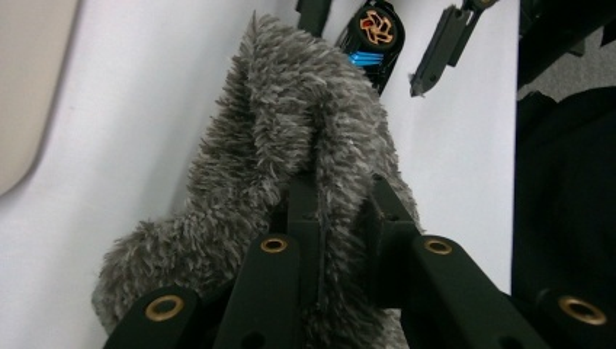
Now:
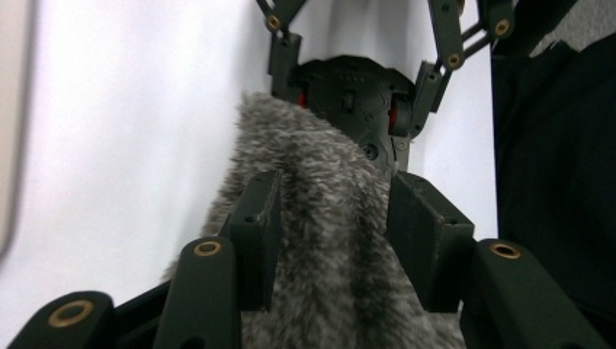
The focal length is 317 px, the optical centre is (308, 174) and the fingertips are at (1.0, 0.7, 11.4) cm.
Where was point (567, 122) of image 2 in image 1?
[554, 154]
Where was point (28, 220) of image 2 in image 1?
[56, 145]
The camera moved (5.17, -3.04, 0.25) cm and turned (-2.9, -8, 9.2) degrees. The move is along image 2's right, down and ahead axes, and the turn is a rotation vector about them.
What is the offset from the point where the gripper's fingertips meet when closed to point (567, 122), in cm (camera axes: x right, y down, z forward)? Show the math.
Same point in image 1: (554, 154)
Lens distortion: small
With the camera's turn undone = (554, 154) rotated by (2.9, 8, -9.2) degrees = (627, 86)
Shift in x = 627 − 567 = 60 px
Pixels from centre = 627 − 308 = 319 px
Depth = (focal length × move right − pixels from centre × move ahead) ÷ shift = (317 × 5.17 − 319 × 0.25) ÷ 60 = (1638.89 − 79.75) ÷ 60 = 1559.14 ÷ 60 = 26.0 cm
Right of the camera ≈ 21.5 cm
Down from the camera ≈ -4.3 cm
Offset = (right, down, depth) − fingertips = (21.5, -4.3, 26.0) − (1.0, 0.7, 11.4) = (20.5, -5.0, 14.6) cm
Is that point where the fingertips would close? no
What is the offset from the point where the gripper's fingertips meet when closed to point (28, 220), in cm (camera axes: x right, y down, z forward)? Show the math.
Same point in image 1: (56, 145)
Lens distortion: small
With the camera's turn undone = (56, 145) rotated by (2.9, 8, -9.2) degrees = (118, 166)
Shift in x = 118 − 28 = 90 px
Pixels from centre = 118 − 308 = -190 px
Depth = (focal length × move right − pixels from centre × move ahead) ÷ shift = (317 × 5.17 − (-190) × 0.25) ÷ 90 = (1638.89 − (-47.5)) ÷ 90 = 1686.39 ÷ 90 = 18.7 cm
Right of the camera ≈ -16.7 cm
Down from the camera ≈ 2.7 cm
Offset = (right, down, depth) − fingertips = (-16.7, 2.7, 18.7) − (1.0, 0.7, 11.4) = (-17.7, 2.0, 7.3) cm
Is that point where the fingertips would close? no
